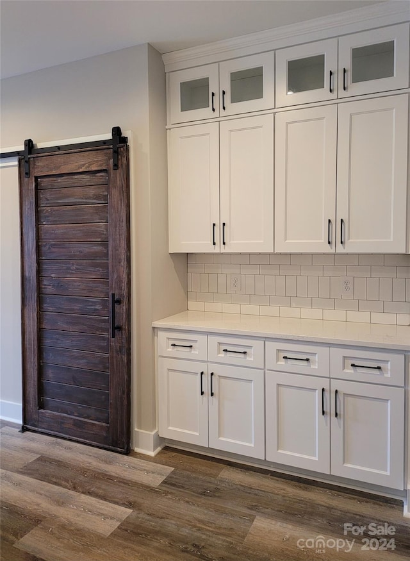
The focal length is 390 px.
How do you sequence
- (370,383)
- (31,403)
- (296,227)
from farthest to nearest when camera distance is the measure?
(31,403) → (296,227) → (370,383)

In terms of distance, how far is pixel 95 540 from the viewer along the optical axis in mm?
1976

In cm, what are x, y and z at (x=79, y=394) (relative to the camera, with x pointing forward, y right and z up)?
(300, -97, -88)

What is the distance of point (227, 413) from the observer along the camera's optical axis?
264 centimetres

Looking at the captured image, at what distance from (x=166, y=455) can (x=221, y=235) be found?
5.38 ft

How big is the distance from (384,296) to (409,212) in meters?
0.62

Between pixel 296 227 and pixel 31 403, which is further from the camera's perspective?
pixel 31 403

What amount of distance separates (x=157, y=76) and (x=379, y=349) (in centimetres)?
238

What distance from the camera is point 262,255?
3.06m

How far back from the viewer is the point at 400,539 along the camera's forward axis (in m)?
1.96

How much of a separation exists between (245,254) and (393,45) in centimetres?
164

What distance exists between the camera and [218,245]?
287 cm

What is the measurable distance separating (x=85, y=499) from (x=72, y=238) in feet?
5.79

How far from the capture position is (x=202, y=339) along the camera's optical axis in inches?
106

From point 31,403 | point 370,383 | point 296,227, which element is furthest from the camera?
point 31,403

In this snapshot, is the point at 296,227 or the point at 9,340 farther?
the point at 9,340

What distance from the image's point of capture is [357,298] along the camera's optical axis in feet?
9.07

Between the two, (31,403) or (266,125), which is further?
(31,403)

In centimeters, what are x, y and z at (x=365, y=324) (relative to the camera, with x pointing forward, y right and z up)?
(271, 112, -30)

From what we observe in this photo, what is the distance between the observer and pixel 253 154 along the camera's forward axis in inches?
107

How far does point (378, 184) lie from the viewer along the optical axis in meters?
2.41

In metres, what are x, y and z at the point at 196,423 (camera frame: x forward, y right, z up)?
(2.74, -0.06, -1.01)

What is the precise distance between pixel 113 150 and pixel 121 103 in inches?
15.0
